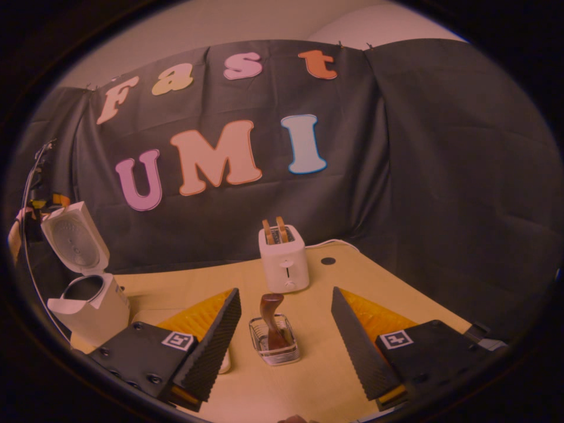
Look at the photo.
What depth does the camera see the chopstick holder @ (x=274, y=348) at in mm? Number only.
234
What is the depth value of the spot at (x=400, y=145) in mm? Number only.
729
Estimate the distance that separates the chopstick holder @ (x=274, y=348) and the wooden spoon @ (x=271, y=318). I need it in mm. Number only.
86
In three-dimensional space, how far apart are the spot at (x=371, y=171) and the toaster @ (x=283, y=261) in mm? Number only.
618
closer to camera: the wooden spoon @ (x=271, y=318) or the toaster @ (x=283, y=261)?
wooden spoon
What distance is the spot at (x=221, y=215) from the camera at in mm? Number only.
767
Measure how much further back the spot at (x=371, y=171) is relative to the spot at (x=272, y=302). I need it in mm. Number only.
560
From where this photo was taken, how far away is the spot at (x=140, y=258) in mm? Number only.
720
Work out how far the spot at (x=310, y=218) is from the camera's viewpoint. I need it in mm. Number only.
792
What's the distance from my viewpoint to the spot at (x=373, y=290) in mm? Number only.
441
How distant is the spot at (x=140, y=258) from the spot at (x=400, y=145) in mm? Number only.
1421
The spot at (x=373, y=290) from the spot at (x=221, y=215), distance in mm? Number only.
648
